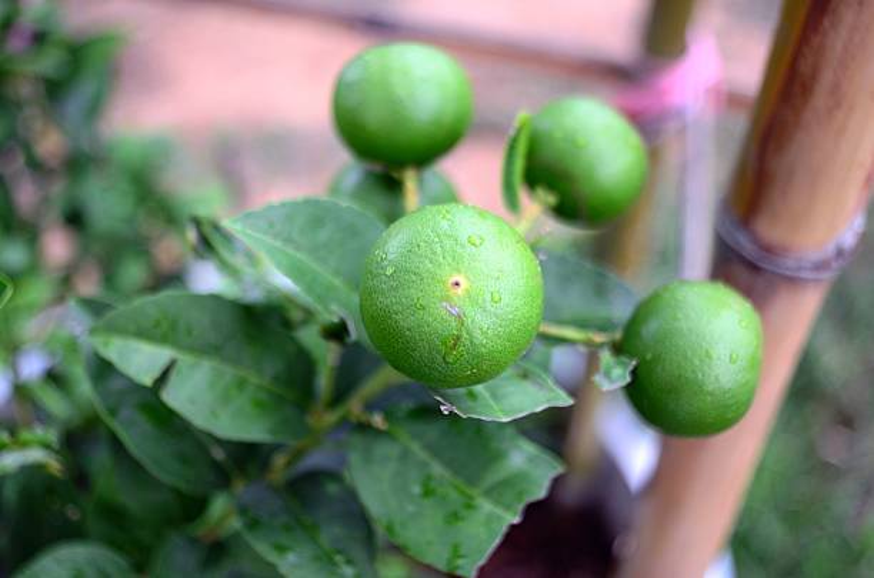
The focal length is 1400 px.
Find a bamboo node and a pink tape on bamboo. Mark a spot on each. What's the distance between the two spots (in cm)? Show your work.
Bamboo node: pixel (791, 260), depth ≈ 35.7 cm
Pink tape on bamboo: pixel (676, 86), depth ≈ 50.2 cm
Offset across the image ≈ 6.5 cm
Depth offset = 50.2 − 35.7 = 14.5 cm
Straight-line distance = √(offset across the image² + depth offset²) = √(6.5² + 14.5²) = 15.9 cm
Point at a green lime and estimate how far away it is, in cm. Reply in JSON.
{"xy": [451, 296], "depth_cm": 30.3}
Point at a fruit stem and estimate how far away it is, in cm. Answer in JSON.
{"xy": [333, 421], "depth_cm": 38.0}
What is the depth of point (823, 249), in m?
0.358
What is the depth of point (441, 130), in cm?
38.5
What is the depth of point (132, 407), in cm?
38.7
